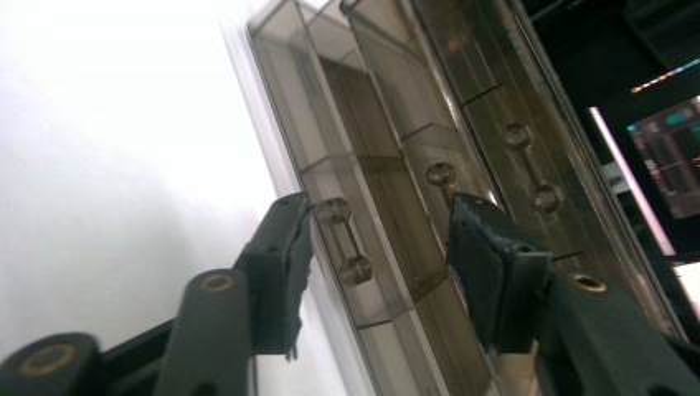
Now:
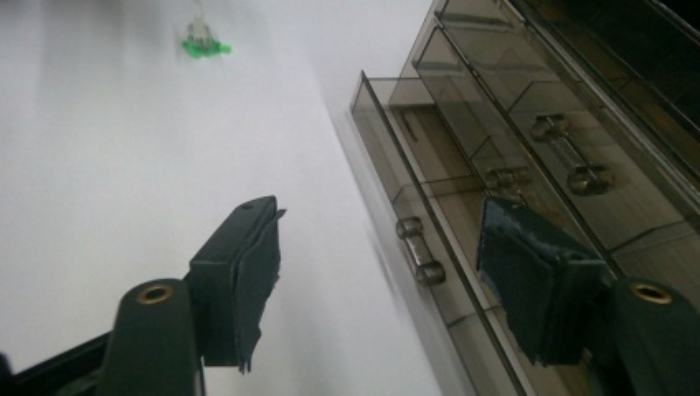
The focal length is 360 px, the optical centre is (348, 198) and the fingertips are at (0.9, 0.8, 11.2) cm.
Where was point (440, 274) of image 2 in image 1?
[367, 271]
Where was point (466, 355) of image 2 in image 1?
[373, 360]
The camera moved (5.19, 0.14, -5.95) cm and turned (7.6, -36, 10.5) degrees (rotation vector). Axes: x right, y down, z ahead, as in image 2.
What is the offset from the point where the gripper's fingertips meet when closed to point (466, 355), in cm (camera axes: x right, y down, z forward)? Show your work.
Same point in image 1: (373, 360)
Lens distortion: small
With the camera's turn undone = (373, 360) rotated by (-7.6, 36, -10.5) degrees = (722, 458)
Parallax in x = 722 - 466 = 256 px
Pixels from centre = 722 - 348 = 374 px
Depth = (focal length * move right - pixels from centre * move ahead) / parallax = (360 * 5.19 - 374 * (-5.95)) / 256 = (1868.4 - (-2225.3)) / 256 = 4093.7 / 256 = 16.0 cm
Right of the camera = (x - centre x) * depth / focal length = (466 - 348) * 16.0 / 360 = 5.2 cm
Down from the camera = (y - centre y) * depth / focal length = (355 - 198) * 16.0 / 360 = 7.0 cm
Offset = (right, down, depth) - fingertips = (5.2, 7.0, 16.0) - (0.9, 0.8, 11.2) = (4.3, 6.2, 4.8) cm
Would the fingertips close on that exact spot? no
